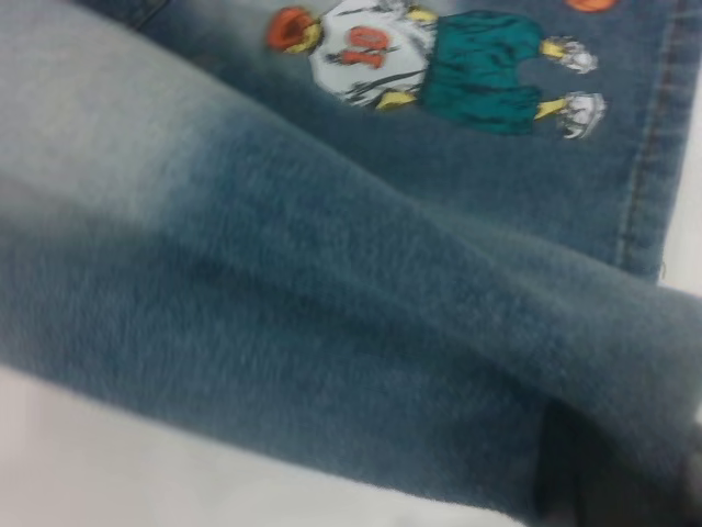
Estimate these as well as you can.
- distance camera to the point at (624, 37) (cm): 32.0
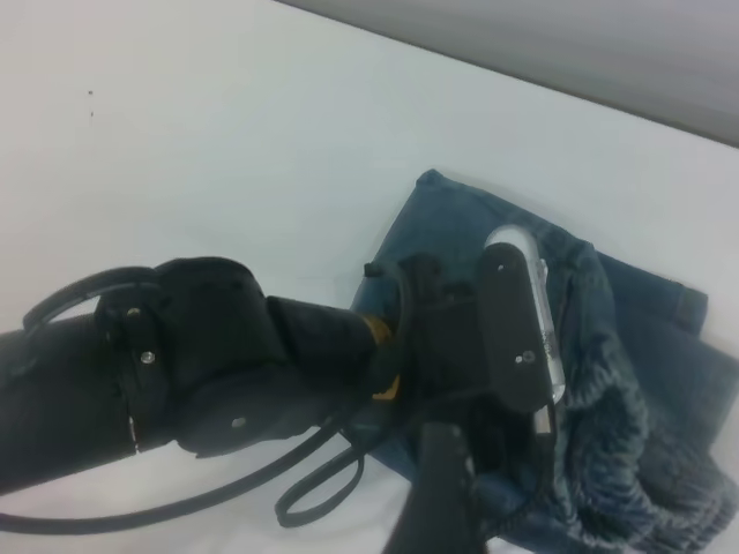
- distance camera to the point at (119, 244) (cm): 60.9
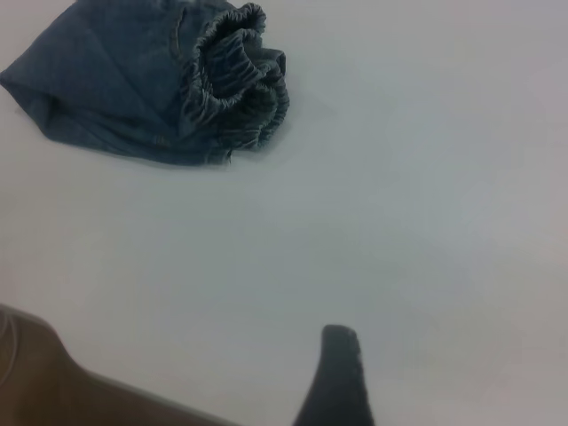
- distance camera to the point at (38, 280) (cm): 45.0
